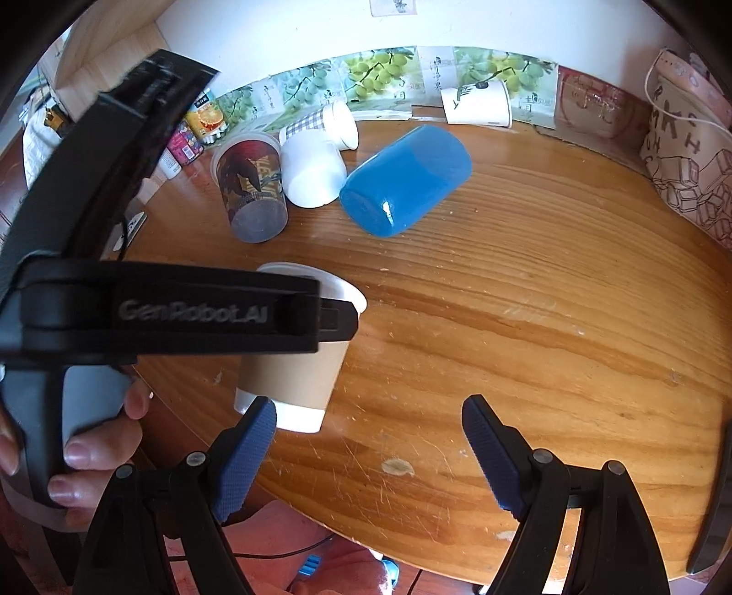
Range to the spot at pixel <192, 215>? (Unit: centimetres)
Roughly 34.4 centimetres.
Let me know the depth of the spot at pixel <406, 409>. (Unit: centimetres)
Roughly 16.6 centimetres.
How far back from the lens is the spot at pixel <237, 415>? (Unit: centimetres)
Roughly 18.8 centimetres.
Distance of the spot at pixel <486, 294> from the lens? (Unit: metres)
Roughly 0.187 metres.
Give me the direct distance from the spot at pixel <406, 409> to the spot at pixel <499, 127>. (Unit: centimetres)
Roughly 36.9 centimetres.
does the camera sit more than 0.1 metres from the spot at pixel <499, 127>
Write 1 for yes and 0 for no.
1
